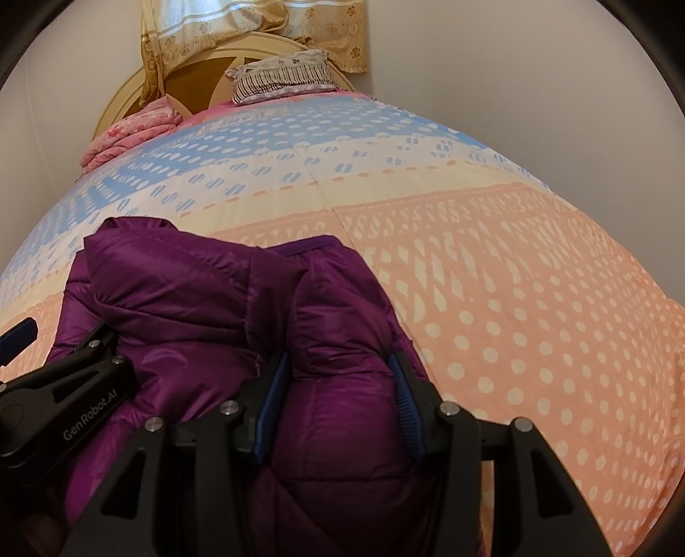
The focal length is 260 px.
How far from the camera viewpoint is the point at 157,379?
8.5 centimetres

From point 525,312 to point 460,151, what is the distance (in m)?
0.34

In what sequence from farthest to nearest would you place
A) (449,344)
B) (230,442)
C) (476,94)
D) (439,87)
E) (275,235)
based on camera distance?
(439,87) → (476,94) → (275,235) → (449,344) → (230,442)

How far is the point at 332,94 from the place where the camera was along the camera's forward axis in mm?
940

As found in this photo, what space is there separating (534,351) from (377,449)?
0.11 meters

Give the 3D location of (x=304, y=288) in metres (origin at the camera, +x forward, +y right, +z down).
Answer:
(0.108, -0.012, -0.002)

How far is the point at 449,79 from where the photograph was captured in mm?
1167

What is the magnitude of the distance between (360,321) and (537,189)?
0.37 meters

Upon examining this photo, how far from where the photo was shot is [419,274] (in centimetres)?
17.6

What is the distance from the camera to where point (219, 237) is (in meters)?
0.23

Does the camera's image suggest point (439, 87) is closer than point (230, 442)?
No

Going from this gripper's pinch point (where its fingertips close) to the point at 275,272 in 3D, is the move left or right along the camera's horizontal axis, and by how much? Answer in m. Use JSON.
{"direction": "left", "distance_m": 0.026}

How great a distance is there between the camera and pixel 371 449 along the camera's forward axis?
7.8 cm

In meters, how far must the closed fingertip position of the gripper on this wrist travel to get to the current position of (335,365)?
0.03

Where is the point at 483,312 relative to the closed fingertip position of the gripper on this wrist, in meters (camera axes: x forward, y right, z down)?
(0.018, 0.093, -0.024)

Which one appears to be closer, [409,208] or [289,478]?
[289,478]

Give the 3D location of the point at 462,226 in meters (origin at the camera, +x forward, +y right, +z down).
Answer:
(0.213, 0.116, -0.060)

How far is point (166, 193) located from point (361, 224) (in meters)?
0.31

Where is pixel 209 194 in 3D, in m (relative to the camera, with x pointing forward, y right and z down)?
(0.297, -0.162, -0.127)

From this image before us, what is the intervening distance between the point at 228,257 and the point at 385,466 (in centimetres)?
10.1

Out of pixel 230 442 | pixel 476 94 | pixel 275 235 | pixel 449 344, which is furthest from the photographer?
pixel 476 94

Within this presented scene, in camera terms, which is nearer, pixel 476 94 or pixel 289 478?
pixel 289 478

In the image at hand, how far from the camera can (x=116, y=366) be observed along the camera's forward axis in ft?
0.26

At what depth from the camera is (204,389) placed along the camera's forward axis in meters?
0.09

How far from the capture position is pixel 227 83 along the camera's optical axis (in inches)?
43.26

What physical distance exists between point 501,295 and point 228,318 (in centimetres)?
16.6

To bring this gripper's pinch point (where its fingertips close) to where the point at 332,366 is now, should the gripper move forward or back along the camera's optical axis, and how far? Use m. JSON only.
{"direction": "back", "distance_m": 0.029}
